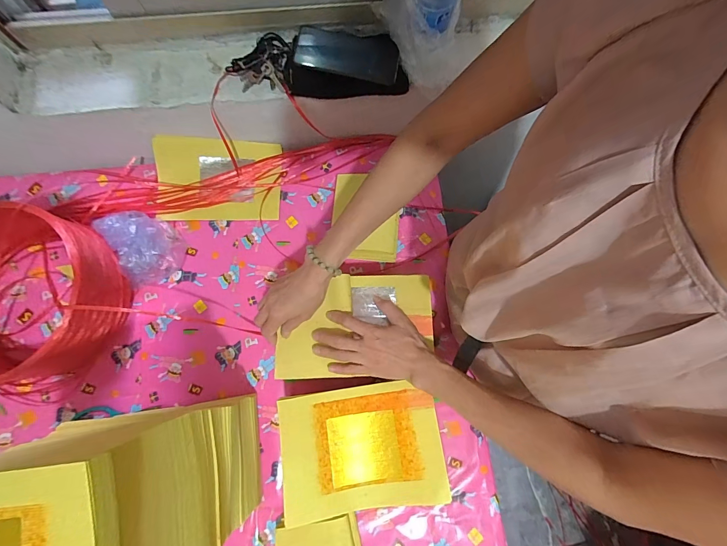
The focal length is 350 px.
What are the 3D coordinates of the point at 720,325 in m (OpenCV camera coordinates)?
(0.181, 0.027, 0.176)

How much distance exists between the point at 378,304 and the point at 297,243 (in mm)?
230

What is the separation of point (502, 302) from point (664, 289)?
5.72 inches

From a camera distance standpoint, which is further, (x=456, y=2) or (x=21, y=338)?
(x=21, y=338)

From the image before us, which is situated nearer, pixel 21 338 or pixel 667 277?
pixel 667 277

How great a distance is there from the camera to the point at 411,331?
1.621 feet

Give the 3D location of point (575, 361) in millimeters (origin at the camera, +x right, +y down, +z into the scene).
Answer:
(157, 66, 257)

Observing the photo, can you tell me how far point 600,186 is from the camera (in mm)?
214

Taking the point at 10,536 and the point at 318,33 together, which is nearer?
the point at 10,536

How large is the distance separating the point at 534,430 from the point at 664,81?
0.316 m

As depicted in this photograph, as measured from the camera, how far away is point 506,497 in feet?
4.038

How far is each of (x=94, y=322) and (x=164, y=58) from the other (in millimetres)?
462

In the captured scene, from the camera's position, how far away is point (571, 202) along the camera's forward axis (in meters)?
0.229

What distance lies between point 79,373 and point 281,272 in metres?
0.382

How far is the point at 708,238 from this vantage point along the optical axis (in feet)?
0.566

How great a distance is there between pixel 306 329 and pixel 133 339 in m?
0.337

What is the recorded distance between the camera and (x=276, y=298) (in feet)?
1.573

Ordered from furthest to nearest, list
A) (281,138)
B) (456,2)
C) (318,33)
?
(281,138) > (318,33) > (456,2)

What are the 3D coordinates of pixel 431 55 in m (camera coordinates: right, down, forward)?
(0.105, -0.335, 0.537)

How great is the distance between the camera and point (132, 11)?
1.770 ft

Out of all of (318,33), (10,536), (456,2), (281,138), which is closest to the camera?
(10,536)

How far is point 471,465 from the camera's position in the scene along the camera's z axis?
1.872ft

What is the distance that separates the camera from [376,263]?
651mm
